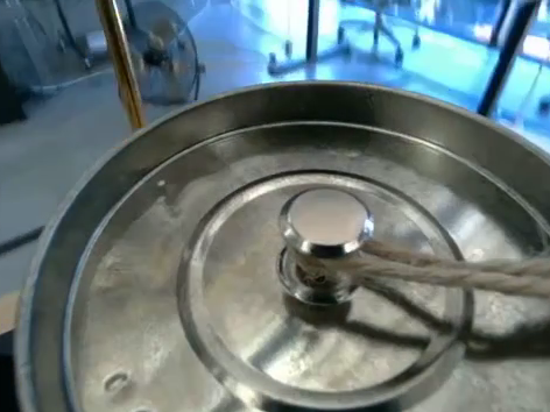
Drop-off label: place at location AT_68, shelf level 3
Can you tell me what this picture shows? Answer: A close view of a round, shiny metal lid with a knob that has a beige cord looped around it, with a fan and wheeled chair bases on the floor behind.
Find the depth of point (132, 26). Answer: Roughly 2.20 metres.
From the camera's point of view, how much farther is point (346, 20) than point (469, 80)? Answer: Roughly 0.60 metres.
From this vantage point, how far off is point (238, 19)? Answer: Roughly 3.54 metres.
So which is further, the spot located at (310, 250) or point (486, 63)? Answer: Point (486, 63).
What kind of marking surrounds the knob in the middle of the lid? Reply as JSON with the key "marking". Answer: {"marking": "circular ring"}
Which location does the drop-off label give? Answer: The label gives location AT_68.
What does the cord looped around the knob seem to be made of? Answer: Twisted natural-looking fibre
